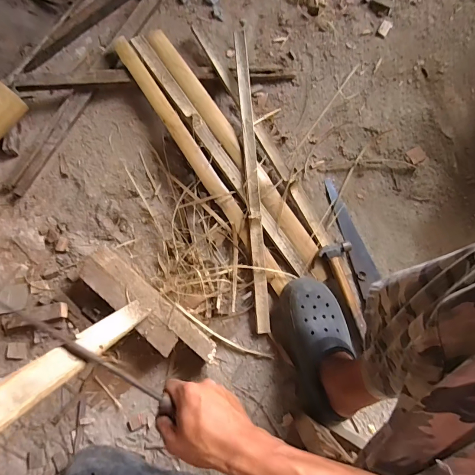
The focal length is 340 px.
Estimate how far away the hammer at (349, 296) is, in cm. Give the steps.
Edge pixels: (321, 248), (365, 334)
Actual size across the view ≈ 20.6 cm
Size in pixels = sqrt((365 - 321)^2 + (334 - 248)^2) = 97 px
Distance from the camera = focal length * actual size / size in pixels = 340 * 20.6 / 97 = 72.2 cm
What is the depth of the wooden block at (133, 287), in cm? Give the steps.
Edge pixels: (89, 255), (208, 363)
Actual size across the view ≈ 32.4 cm
Size in pixels = sqrt((208 - 89)^2 + (363 - 255)^2) = 161 px
Distance from the camera = focal length * actual size / size in pixels = 340 * 32.4 / 161 = 68.4 cm
